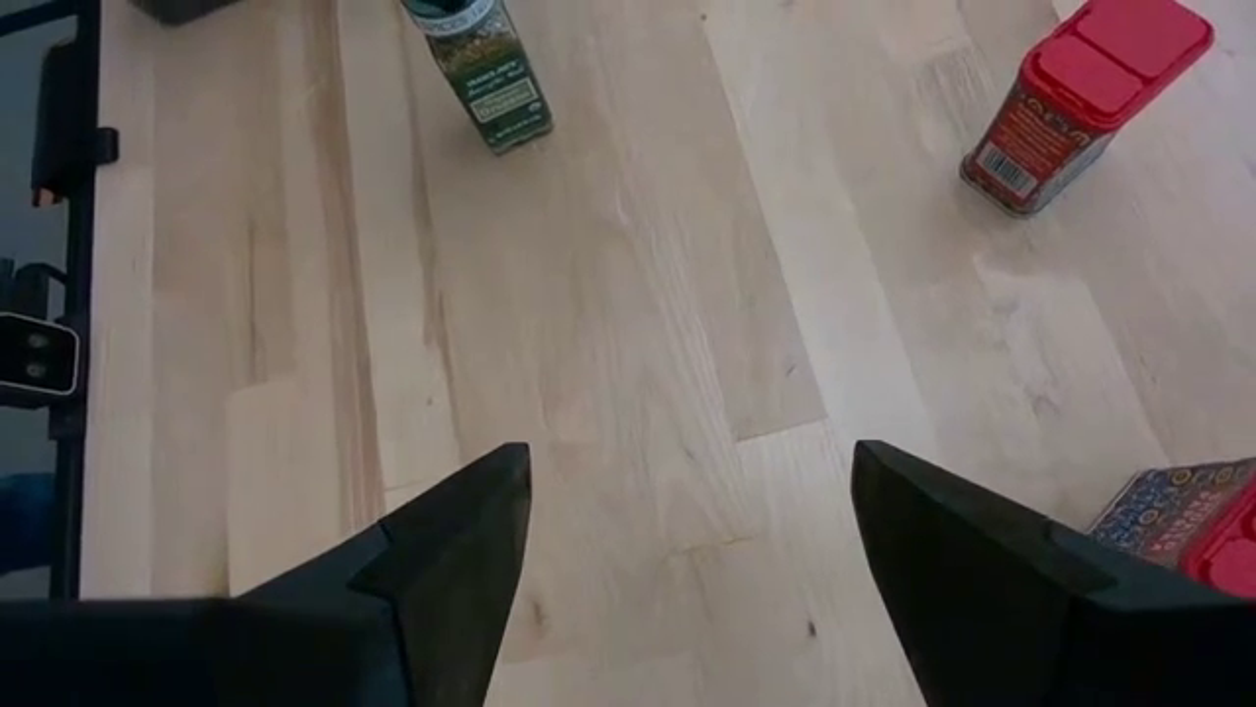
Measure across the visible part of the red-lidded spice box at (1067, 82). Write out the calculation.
Real size ~ 4.7 cm
Opposite edges: (1035, 49), (1116, 131)
Apparent size = sqrt((1116 - 1035)**2 + (131 - 49)**2) = 115 px
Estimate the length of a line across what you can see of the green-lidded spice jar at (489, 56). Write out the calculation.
Real size ~ 4.0 cm
Opposite edges: (450, 80), (519, 39)
Apparent size = sqrt((519 - 450)**2 + (80 - 39)**2) = 80 px
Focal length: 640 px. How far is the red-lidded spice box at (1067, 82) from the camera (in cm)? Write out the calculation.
Depth = focal length * real size / apparent size = 640 * 4.7 / 115 = 26.2 cm
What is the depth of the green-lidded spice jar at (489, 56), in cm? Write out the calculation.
Depth = focal length * real size / apparent size = 640 * 4.0 / 80 = 32.0 cm
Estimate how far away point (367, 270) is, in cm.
37.6
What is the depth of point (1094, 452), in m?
0.291
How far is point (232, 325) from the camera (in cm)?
38.1
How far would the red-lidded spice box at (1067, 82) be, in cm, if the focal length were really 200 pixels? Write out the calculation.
Depth = focal length * real size / apparent size = 200 * 4.7 / 115 = 8.2 cm
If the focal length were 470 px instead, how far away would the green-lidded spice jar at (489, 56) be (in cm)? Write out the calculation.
Depth = focal length * real size / apparent size = 470 * 4.0 / 80 = 23.5 cm
